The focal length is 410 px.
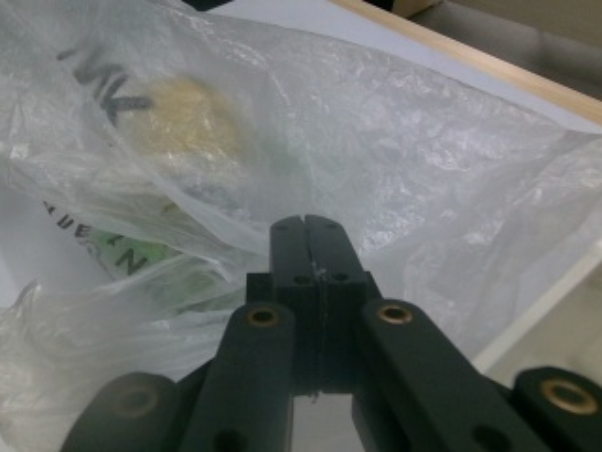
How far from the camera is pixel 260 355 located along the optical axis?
0.06 m

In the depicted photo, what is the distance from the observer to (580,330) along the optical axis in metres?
0.20

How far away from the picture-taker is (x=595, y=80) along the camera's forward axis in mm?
1492

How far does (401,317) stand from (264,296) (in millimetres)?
29

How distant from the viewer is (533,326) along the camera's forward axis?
5.49 inches

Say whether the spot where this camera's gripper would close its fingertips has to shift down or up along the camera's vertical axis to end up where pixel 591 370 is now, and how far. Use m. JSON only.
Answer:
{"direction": "down", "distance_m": 0.063}

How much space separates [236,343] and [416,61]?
0.40 meters

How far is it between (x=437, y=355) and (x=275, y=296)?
0.03 metres

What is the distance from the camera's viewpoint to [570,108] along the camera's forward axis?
357mm

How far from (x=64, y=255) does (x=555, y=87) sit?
1.450 feet

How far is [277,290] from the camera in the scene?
0.08m

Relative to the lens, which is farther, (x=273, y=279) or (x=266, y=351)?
(x=273, y=279)

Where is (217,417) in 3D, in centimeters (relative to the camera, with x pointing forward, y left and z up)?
(4.9, 1.0, -2.4)

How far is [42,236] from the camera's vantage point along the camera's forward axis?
273mm

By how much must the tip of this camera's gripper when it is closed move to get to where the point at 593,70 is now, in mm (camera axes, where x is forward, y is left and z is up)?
(1379, -1005, 542)

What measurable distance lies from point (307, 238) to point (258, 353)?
0.05 metres

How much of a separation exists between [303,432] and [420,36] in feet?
1.32

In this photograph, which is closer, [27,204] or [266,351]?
[266,351]

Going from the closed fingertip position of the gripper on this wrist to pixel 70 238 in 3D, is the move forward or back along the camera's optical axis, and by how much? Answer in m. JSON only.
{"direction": "forward", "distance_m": 0.158}

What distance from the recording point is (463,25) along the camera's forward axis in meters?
1.70

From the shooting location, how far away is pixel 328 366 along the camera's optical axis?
0.266 feet

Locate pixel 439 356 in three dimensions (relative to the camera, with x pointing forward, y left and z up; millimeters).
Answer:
(62, -20, -19)

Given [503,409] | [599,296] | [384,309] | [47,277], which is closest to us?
[503,409]

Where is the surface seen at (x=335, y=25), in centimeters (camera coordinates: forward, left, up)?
(45.4, -3.8, 22.1)

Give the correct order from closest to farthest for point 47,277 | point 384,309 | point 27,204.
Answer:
point 384,309
point 47,277
point 27,204

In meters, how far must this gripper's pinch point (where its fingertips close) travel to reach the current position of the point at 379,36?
0.39

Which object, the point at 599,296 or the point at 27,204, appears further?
the point at 27,204
